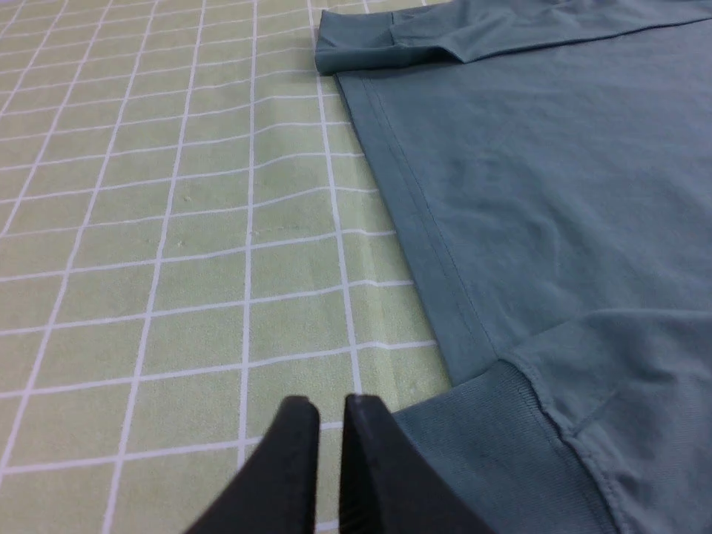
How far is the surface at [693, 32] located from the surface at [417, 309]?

About 12.9 inches

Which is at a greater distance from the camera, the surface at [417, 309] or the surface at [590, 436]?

The surface at [417, 309]

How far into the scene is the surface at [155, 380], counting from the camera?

About 10.8 inches

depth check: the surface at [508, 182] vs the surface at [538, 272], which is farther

The surface at [508, 182]

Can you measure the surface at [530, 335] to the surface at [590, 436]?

About 2.0 inches

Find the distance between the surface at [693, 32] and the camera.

About 18.8 inches

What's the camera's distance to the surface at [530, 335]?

About 11.0 inches

